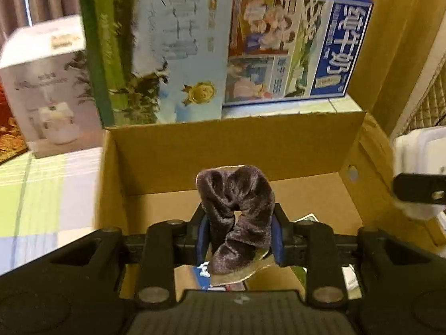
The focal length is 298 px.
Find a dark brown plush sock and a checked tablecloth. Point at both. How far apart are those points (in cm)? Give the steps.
Dark brown plush sock: at (237, 203), depth ≈ 13.4 cm
Checked tablecloth: at (18, 203), depth ≈ 34.4 cm
Gap in the image plane ≈ 33.8 cm
Depth gap = 34.4 − 13.4 = 21.0 cm
Distance = √(gap in the image plane² + depth gap²) = √(33.8² + 21.0²) = 39.8 cm
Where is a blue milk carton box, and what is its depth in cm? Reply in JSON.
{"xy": [297, 44], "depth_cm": 49.5}
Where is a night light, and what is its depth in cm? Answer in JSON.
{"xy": [429, 147], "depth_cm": 17.6}
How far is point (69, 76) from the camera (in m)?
0.346
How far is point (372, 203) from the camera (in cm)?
37.2
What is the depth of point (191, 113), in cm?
48.1
